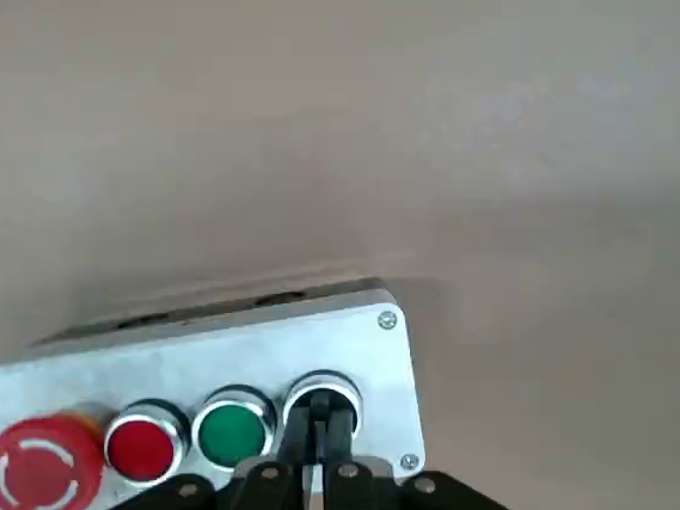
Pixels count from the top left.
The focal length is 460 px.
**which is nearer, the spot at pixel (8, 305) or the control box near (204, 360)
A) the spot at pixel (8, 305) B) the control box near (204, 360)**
B

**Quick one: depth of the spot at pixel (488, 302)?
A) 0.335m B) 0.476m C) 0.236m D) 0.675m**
C

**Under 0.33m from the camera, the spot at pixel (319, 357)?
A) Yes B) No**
A

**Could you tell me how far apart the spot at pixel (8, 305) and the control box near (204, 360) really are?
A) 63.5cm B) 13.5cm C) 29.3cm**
B

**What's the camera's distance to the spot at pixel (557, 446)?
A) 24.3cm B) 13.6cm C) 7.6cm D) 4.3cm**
A

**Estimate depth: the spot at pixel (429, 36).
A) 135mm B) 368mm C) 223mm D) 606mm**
C

